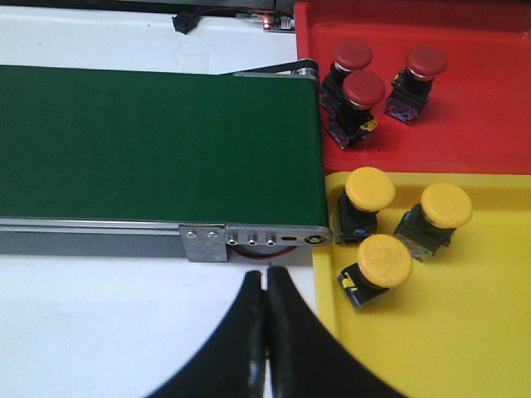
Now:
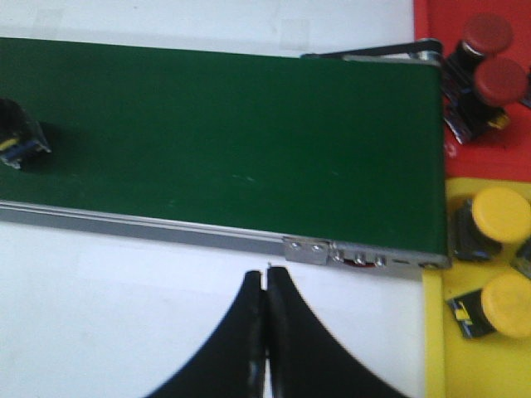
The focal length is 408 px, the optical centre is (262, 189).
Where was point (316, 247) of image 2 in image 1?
[211, 233]
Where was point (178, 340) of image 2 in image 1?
[77, 350]
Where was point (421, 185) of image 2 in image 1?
[303, 171]
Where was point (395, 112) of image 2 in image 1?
[278, 114]
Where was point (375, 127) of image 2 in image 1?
[262, 126]
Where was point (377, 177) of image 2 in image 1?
[265, 167]
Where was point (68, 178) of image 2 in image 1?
out of view
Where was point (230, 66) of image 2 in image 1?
[128, 80]
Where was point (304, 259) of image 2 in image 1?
[205, 254]
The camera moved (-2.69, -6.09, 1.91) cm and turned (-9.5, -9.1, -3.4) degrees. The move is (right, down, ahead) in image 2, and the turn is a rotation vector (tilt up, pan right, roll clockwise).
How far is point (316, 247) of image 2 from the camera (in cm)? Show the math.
Same point in image 1: (211, 233)
Lens distortion: small
With the camera's turn undone = (211, 233) rotated by (9.5, 9.1, 3.4) degrees = (276, 164)
Parallax in y = 164 - 247 = -83 px
Pixels from centre = 164 - 189 = -25 px
Depth = (focal length · move down - pixels from centre · move ahead) / parallax = (408 · (-6.09) - (-25) · 1.91) / (-83) = (-2484.72 - (-47.75)) / (-83) = -2436.97 / (-83) = 29.4 cm
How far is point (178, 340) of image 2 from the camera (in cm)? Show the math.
Same point in image 1: (77, 350)
Lens distortion: small
With the camera's turn undone = (77, 350) rotated by (9.5, 9.1, 3.4) degrees = (151, 261)
Parallax in y = 261 - 340 = -79 px
Pixels from centre = 261 - 189 = 72 px
Depth = (focal length · move down - pixels from centre · move ahead) / parallax = (408 · (-6.09) - 72 · 1.91) / (-79) = (-2484.72 - 137.52) / (-79) = -2622.24 / (-79) = 33.2 cm
